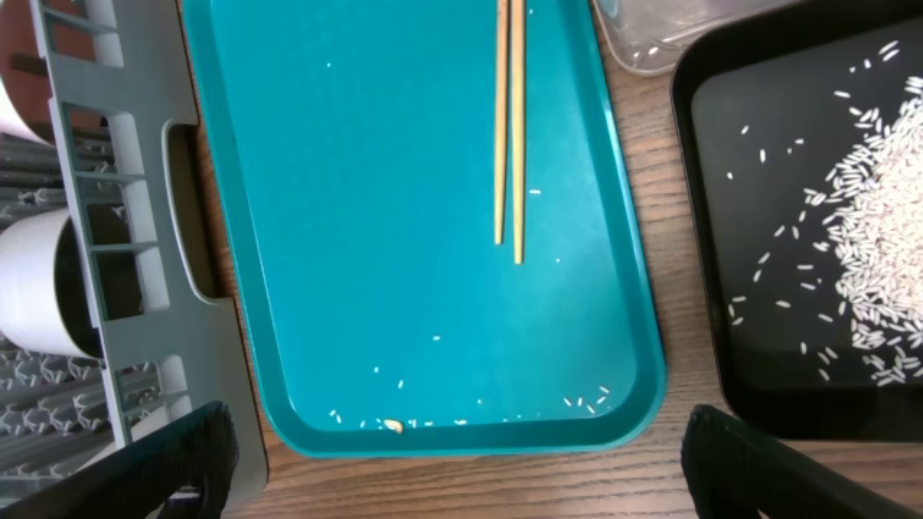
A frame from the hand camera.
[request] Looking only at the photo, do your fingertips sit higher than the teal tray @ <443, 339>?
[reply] no
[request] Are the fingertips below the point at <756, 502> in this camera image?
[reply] no
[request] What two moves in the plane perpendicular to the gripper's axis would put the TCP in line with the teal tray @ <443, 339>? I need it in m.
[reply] 0.011 meters left; 0.110 meters down
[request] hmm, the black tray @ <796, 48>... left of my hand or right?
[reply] right
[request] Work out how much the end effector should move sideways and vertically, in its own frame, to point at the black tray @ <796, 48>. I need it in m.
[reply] 0.161 meters right; 0.070 meters up
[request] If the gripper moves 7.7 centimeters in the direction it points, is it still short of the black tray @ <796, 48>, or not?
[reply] yes
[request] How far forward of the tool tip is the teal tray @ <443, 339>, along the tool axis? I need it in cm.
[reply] about 19.2 centimeters
